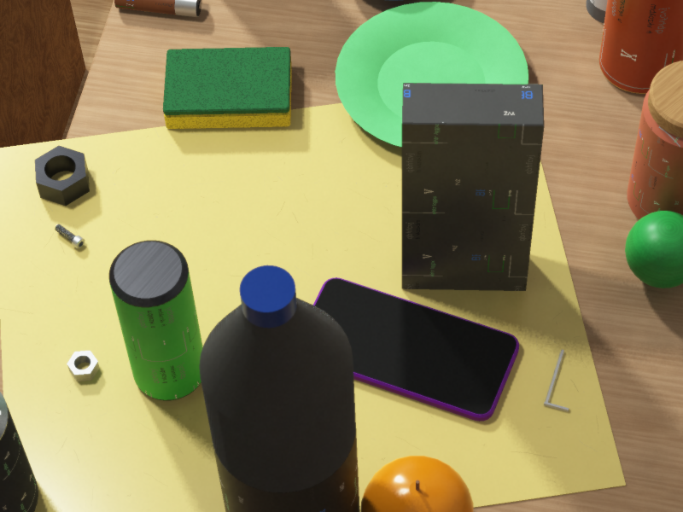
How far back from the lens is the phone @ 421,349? 4.1 ft.
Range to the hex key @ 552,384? 4.1 ft.
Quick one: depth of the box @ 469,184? 3.9 ft.
